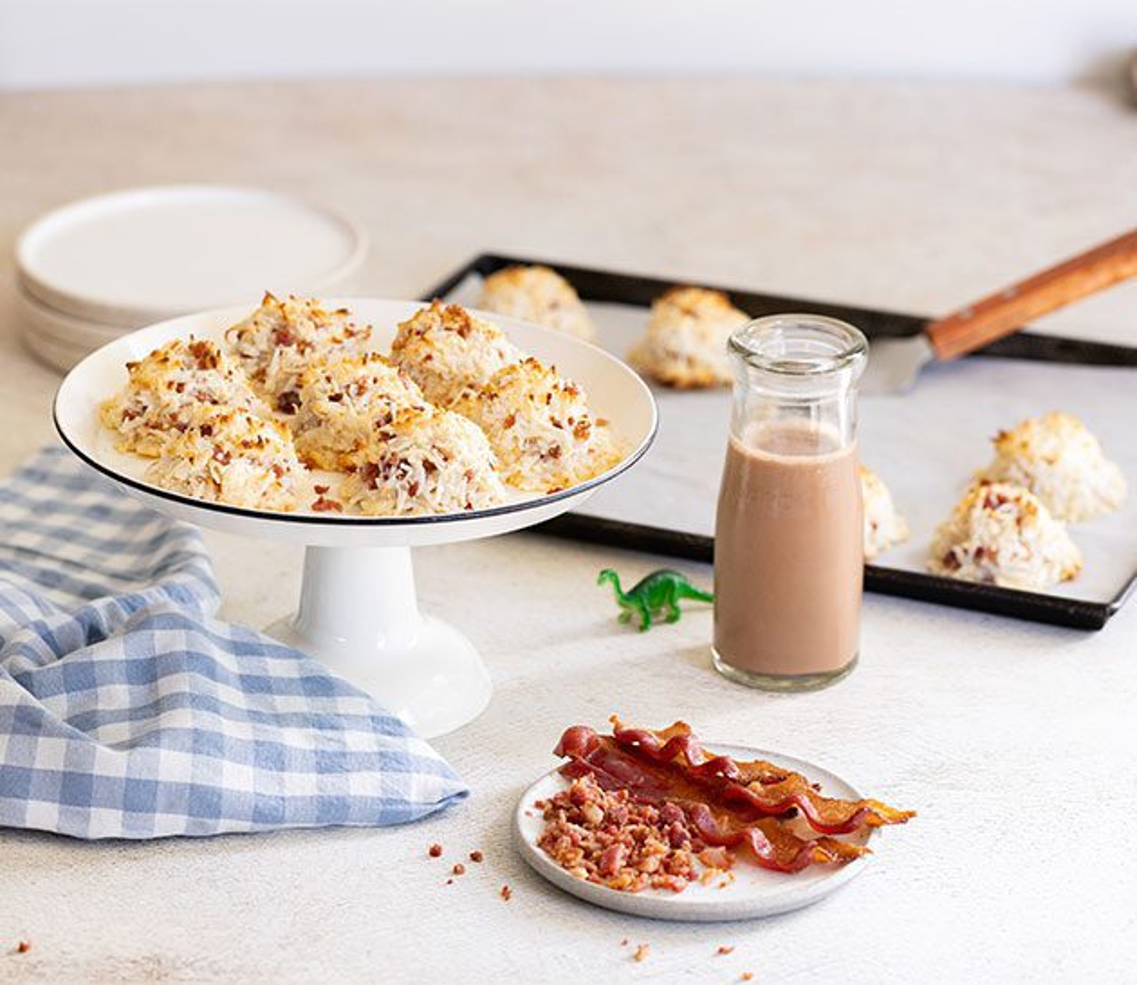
The segment joining the surface at (480, 524) and the white cake stand located at (363, 549) has a length of 0.081 m.
The speckled stone plate located at (699, 895) appears at a camera distance of 1.033 m.
Measured from the camera, the white cake stand located at (363, 549) is 1.148 m away.
The distance from the surface at (197, 502) to the glass milk bottle located at (791, 506) is 0.233 m.
From the lens, the glass milk bottle located at (791, 506) is about 1.146 m away.
Along the camera's viewing axis, the surface at (701, 679) is 1.197 m out.
Of the surface at (197, 502) and the surface at (1098, 522), the more remote from the camera is the surface at (1098, 522).
